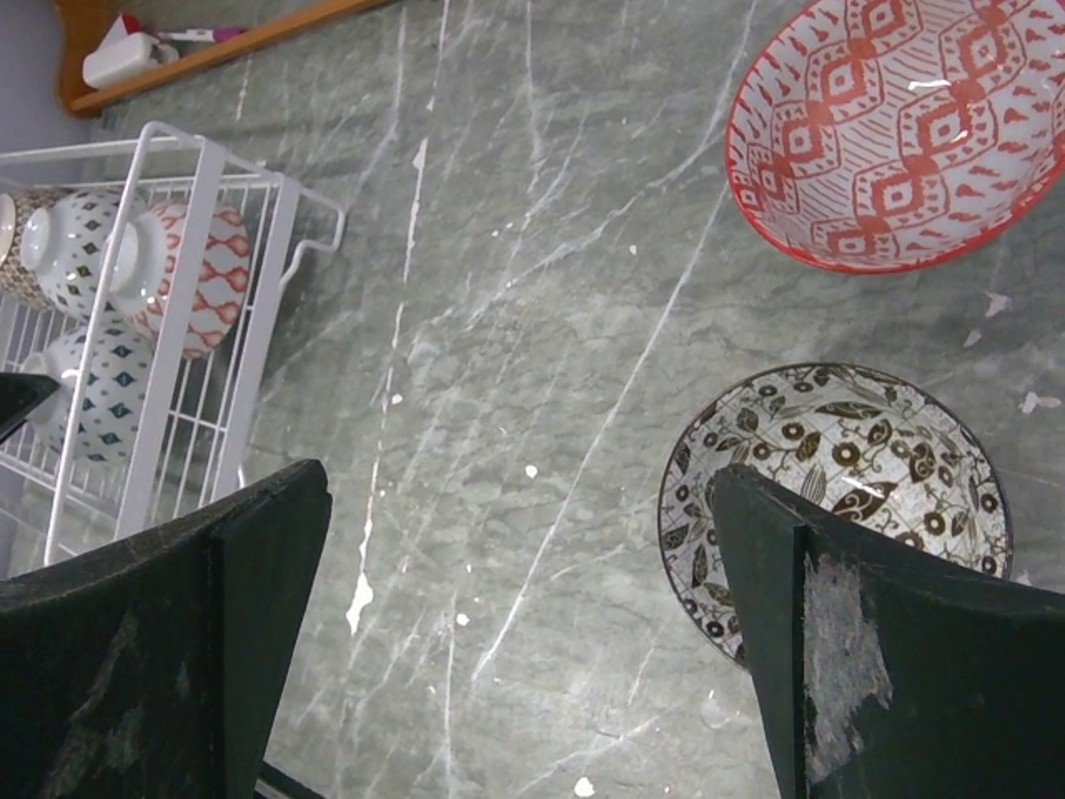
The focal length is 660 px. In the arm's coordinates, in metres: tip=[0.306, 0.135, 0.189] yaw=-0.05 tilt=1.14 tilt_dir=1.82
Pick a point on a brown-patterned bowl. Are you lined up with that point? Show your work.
Brown-patterned bowl: at (849, 436)
Going straight down, the gripper lands at: (746, 489)
Gap right in the image: about 0.047 m
Gap up in the image: about 0.020 m
Image right, in the arm's axes = (cos(yaw), sin(yaw)) = (cos(-0.05), sin(-0.05)) = (0.999, -0.050)
Image up, in the arm's axes = (-sin(yaw), cos(yaw)) = (0.050, 0.999)
Move = gap right * image right + gap up * image up = 0.047 * (0.999, -0.050) + 0.020 * (0.050, 0.999) = (0.048, 0.018) m
New position = tip + move = (0.306, 0.135) + (0.048, 0.018) = (0.354, 0.153) m
Distance to move = sqrt(0.048^2 + 0.018^2) = 0.051 m
Lined up (within 0.02 m)? 0.051 >= 0.02, so no
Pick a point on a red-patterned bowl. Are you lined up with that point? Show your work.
Red-patterned bowl: at (896, 125)
Going straight down, the gripper lands at: (746, 489)
Gap right in the image: about 0.074 m
Gap up in the image: about 0.153 m
Image right, in the arm's axes = (cos(yaw), sin(yaw)) = (cos(-0.05), sin(-0.05)) = (0.999, -0.050)
Image up, in the arm's axes = (-sin(yaw), cos(yaw)) = (0.050, 0.999)
Move = gap right * image right + gap up * image up = 0.074 * (0.999, -0.050) + 0.153 * (0.050, 0.999) = (0.082, 0.149) m
New position = tip + move = (0.306, 0.135) + (0.082, 0.149) = (0.388, 0.284) m
Distance to move = sqrt(0.082^2 + 0.149^2) = 0.170 m
Lined up (within 0.02 m)? 0.170 >= 0.02, so no
